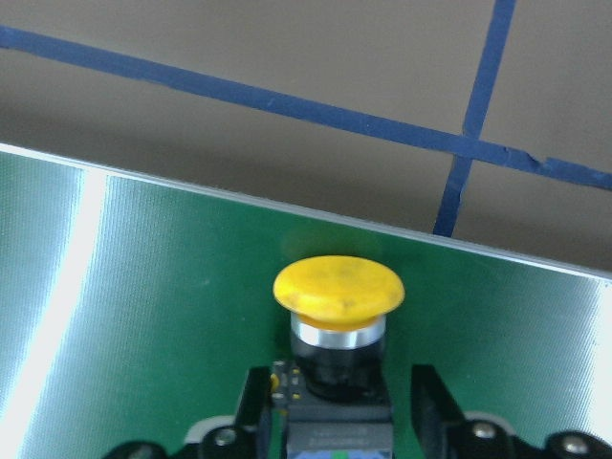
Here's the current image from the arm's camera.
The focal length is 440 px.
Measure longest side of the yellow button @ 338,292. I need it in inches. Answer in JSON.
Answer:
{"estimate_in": 1.7}
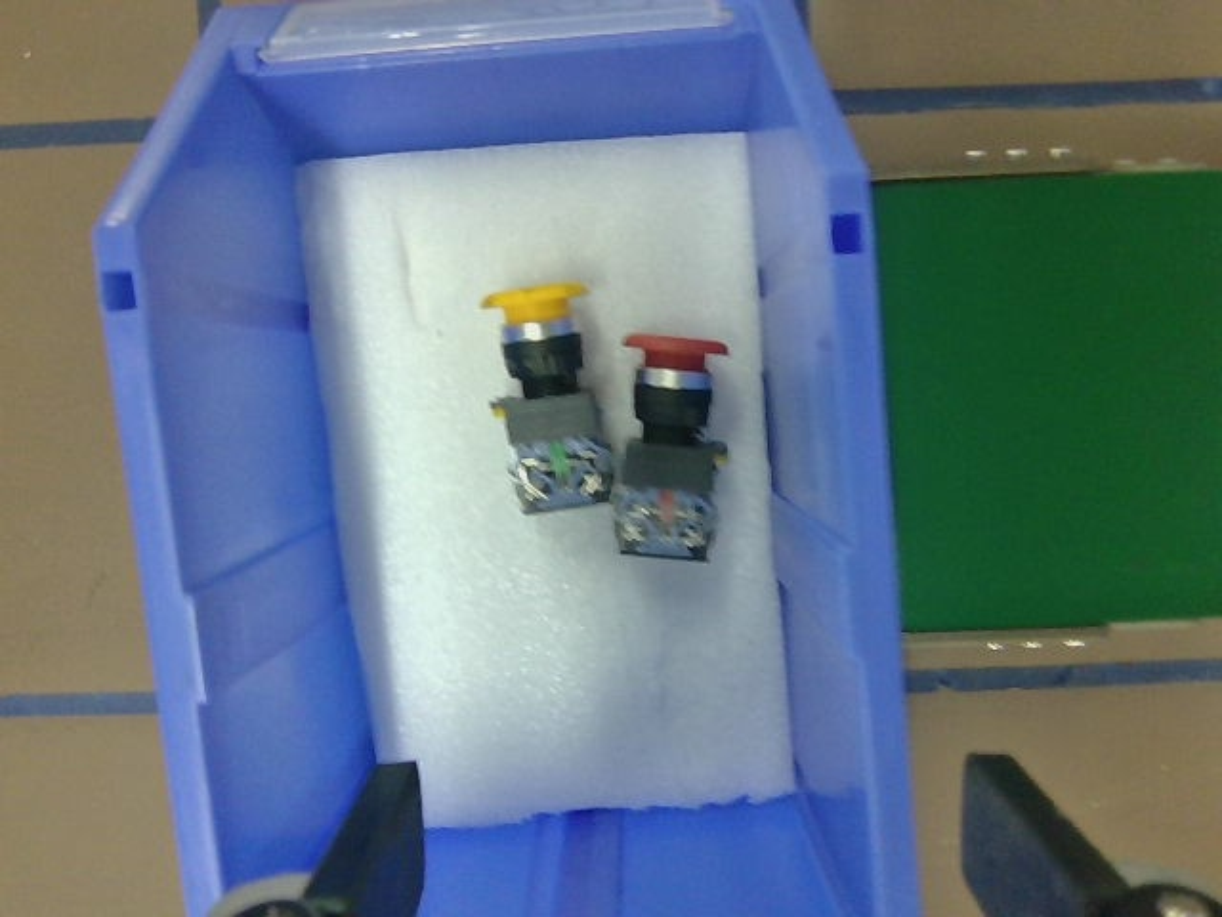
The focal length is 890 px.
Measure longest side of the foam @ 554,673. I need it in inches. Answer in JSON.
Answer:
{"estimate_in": 10.2}
